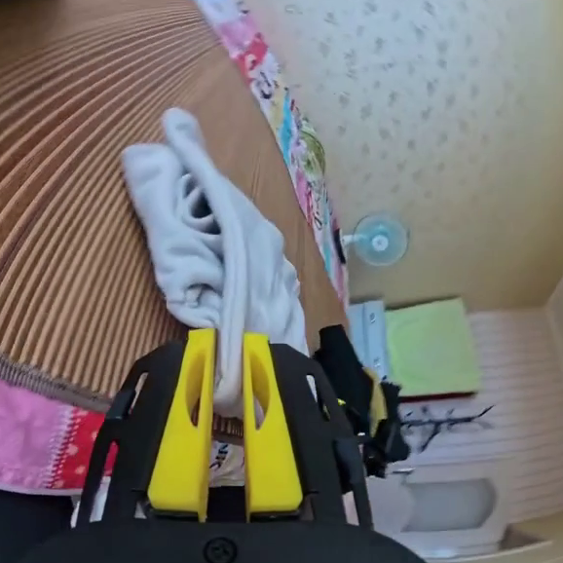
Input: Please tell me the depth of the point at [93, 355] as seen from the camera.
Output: Estimated at 182 mm.
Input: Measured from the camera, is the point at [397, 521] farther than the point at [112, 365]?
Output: Yes
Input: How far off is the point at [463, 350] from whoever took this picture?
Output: Estimated at 2427 mm.
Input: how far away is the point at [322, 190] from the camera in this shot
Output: Roughly 1663 mm from the viewpoint.
